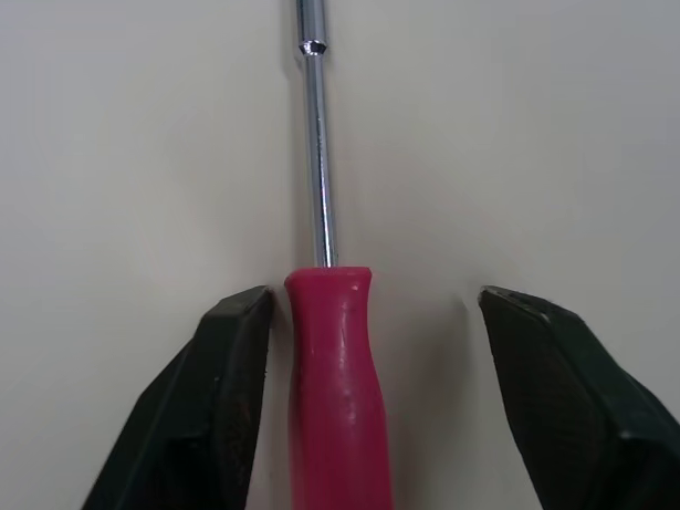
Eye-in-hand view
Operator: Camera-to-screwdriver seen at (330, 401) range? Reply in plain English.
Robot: The screwdriver seen at (330, 401) sits about 8.6 centimetres away.
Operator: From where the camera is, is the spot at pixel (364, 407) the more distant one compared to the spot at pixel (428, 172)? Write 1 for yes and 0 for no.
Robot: 0
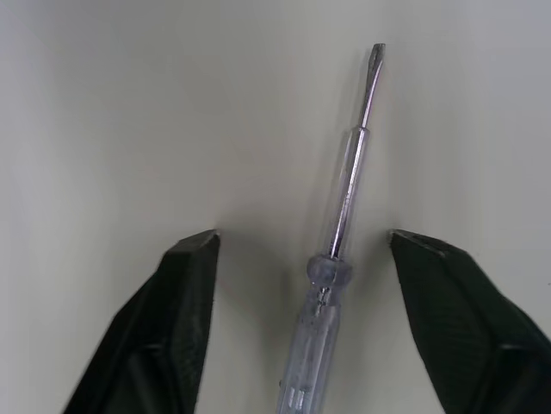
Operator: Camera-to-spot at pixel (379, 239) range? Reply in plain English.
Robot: The spot at pixel (379, 239) sits about 9.9 centimetres away.
